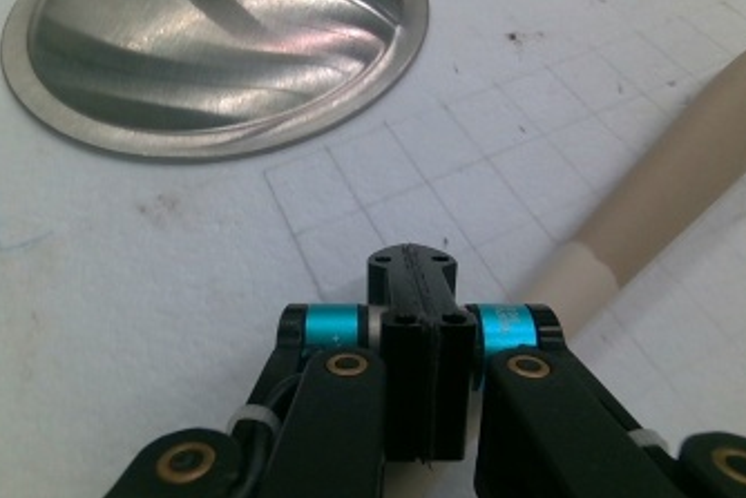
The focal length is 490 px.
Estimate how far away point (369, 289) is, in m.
0.09
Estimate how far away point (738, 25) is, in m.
0.17
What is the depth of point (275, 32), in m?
0.16
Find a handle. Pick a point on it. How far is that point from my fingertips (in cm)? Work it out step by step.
Where the fingertips would meet: pixel (401, 297), depth ~ 11.4 cm
Handle: pixel (691, 164), depth ~ 12.4 cm
Forward = object depth - fingertip depth = 12.4 - 11.4 = 1.0 cm
Right of the fingertips ~ 7.6 cm
Down from the fingertips ~ -3.4 cm
Total distance = sqrt(forward**2 + right**2 + down**2) = sqrt(1.0**2 + 7.6**2 + (-3.4)**2) = 8.4 cm
